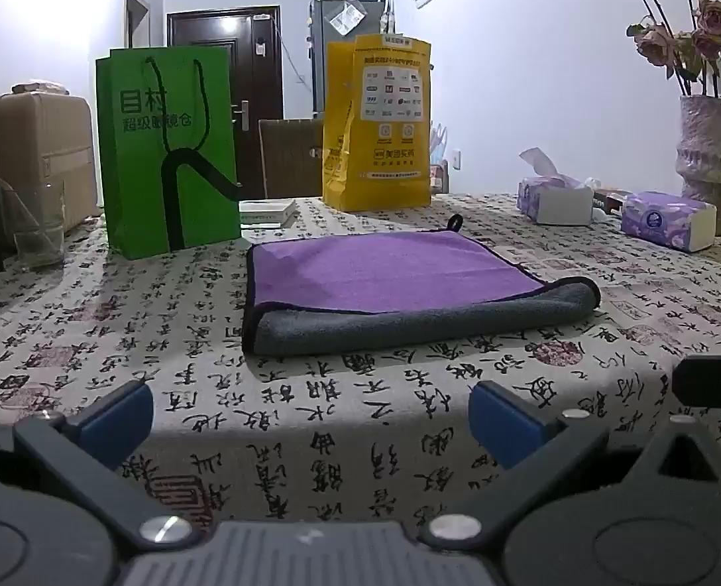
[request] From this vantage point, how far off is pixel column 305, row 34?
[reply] 4.474 metres or so.
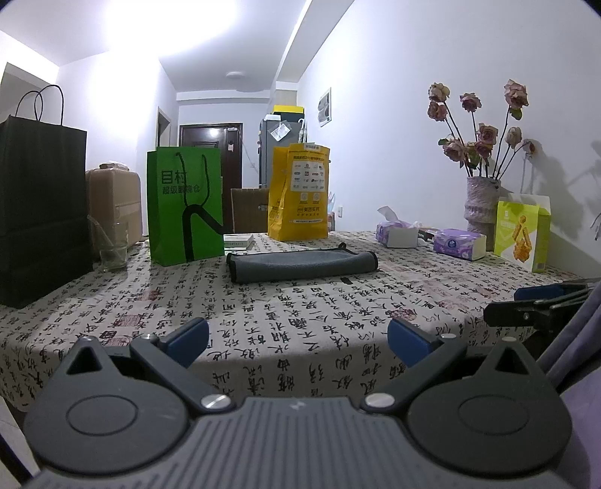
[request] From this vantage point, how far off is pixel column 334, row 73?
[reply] 2.255 metres or so.
